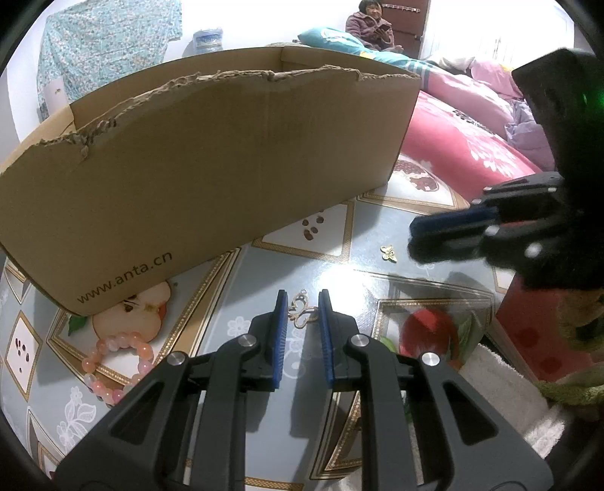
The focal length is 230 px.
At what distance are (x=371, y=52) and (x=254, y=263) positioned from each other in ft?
2.607

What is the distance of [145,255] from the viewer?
4.23 inches

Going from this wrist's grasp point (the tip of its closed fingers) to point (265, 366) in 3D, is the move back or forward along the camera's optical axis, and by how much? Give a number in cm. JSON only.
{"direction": "back", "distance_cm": 6.0}

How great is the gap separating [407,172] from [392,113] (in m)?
0.108

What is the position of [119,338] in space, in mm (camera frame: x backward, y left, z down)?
(-100, 114, 61)

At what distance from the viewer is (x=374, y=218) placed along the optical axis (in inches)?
7.29

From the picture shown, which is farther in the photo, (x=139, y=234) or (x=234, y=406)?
(x=139, y=234)

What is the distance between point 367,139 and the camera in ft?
0.497

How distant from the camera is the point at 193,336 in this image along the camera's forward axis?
112 mm

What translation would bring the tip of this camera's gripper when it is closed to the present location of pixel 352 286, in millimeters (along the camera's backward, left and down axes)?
(-12, -31, -6)

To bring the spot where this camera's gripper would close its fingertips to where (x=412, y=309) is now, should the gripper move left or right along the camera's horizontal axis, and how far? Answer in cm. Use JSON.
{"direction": "right", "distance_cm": 7.0}

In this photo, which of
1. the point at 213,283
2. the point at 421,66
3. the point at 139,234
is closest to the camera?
the point at 139,234

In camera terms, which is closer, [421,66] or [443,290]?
[443,290]

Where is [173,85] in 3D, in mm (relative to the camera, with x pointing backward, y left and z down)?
(-61, 48, -57)

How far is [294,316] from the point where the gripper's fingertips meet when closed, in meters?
0.011

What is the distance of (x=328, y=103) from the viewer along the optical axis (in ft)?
0.358

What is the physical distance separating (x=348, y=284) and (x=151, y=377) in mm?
120

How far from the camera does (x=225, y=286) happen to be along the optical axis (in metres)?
0.135

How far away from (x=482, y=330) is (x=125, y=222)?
23.6cm

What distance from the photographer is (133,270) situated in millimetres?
108

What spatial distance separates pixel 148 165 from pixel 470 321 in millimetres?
214

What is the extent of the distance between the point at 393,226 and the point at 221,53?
28.7cm

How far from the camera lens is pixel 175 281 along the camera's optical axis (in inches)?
5.21

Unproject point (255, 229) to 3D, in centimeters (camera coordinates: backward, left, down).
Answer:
(-15.2, 3.2, -0.7)

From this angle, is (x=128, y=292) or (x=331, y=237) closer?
(x=128, y=292)

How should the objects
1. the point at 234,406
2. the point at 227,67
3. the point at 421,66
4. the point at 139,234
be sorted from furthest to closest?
the point at 421,66 > the point at 227,67 > the point at 139,234 > the point at 234,406

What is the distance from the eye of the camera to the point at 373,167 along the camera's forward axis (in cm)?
18.3
